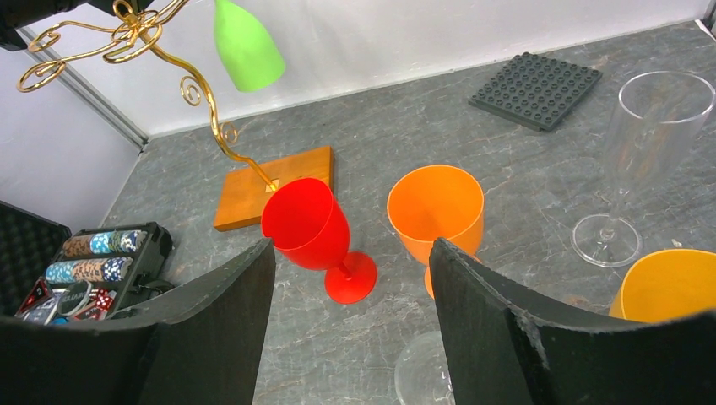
Does the TCP fall short of the yellow cup located at (667, 291) after 5 centimetres along its heading? Yes or no?
=> no
Tell me the sideways distance I'd have to cover to line up with the yellow cup located at (667, 291).
=> 22.1 centimetres right
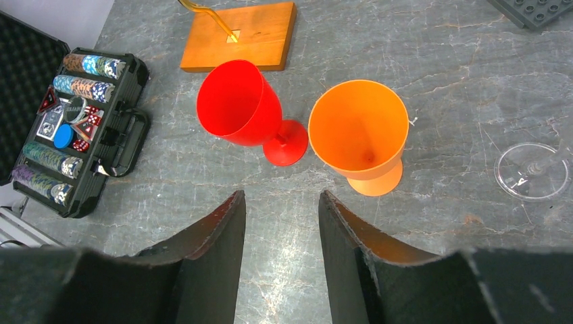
Does the TCP fall short of the red goblet after 40 centimetres along its heading? Yes or no?
=> no
Tell me the sideways distance I'd have to cover to line up with the red goblet.
=> 5.5 centimetres left
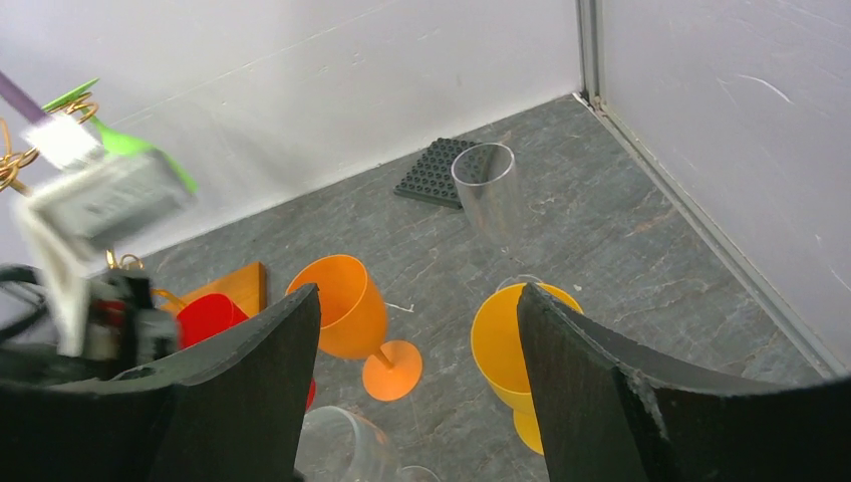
Does the TCP fall short of the yellow cup after 4 centimetres along its heading? Yes or no?
=> yes
Tell me the sideways distance I'd have to cover to line up with the yellow cup.
=> 5.7 centimetres right
